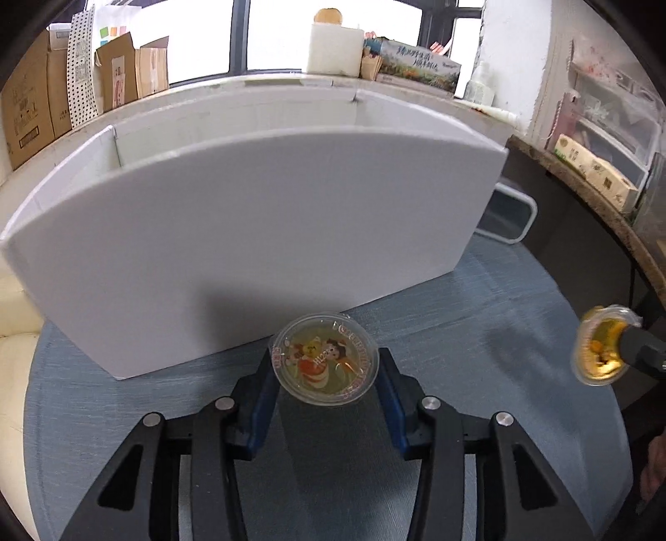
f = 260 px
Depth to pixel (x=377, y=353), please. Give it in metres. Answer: It's 0.114 metres away.
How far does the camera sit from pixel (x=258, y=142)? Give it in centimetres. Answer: About 7.0 centimetres.
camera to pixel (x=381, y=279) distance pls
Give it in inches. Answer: 6.5 inches.
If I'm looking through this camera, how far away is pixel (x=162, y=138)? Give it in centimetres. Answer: I'd estimate 18.7 centimetres.
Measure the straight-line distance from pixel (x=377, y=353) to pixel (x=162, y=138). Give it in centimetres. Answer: About 27.4 centimetres.
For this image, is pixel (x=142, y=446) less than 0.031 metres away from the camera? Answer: nope
